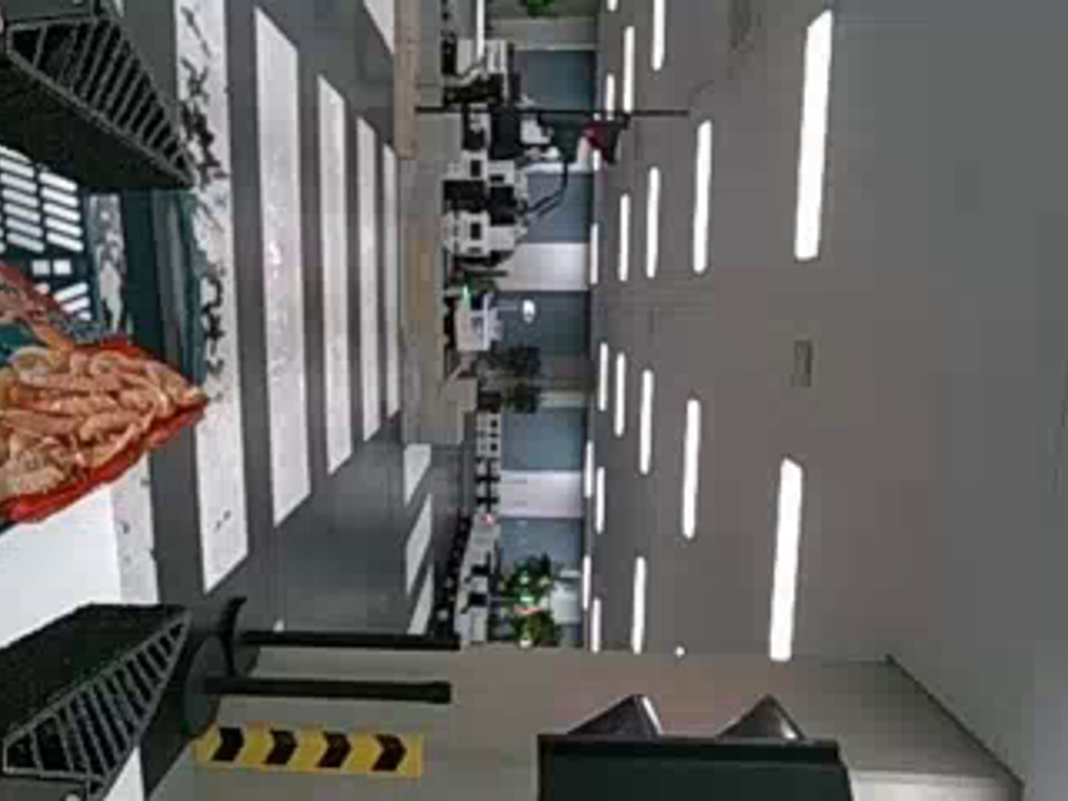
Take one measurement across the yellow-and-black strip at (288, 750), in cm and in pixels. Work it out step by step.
True size ≈ 78.7 cm
Edges: (195, 744), (421, 759)
Size in the image = √((421 − 195)² + (759 − 744)²) = 226 px
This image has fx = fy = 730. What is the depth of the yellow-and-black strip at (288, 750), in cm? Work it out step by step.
Distance = focal length × true size / size in the image = 730 × 78.7 / 226 = 254.2 cm
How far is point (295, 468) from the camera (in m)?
3.583
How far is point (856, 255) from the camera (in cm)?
342.1
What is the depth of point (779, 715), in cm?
187.5
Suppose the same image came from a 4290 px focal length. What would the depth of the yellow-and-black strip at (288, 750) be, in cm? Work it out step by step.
Distance = focal length × true size / size in the image = 4290 × 78.7 / 226 = 1493.9 cm
